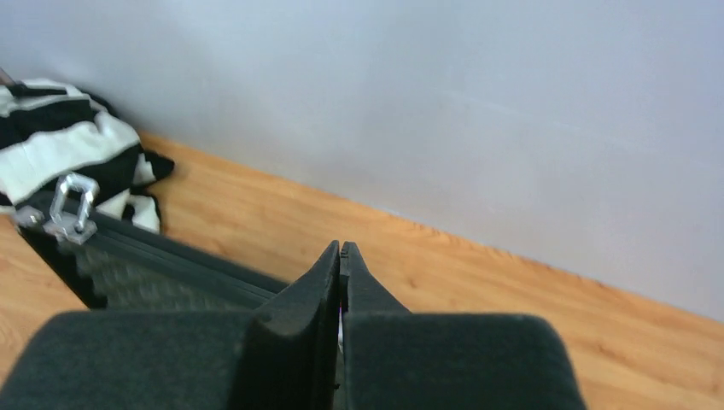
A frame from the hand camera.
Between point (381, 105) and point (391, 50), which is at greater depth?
Point (381, 105)
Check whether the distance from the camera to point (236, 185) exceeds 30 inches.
No
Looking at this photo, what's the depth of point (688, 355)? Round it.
About 18 inches
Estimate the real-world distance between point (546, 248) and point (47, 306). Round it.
About 25 inches
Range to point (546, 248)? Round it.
About 19 inches
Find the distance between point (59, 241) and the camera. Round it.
About 11 inches
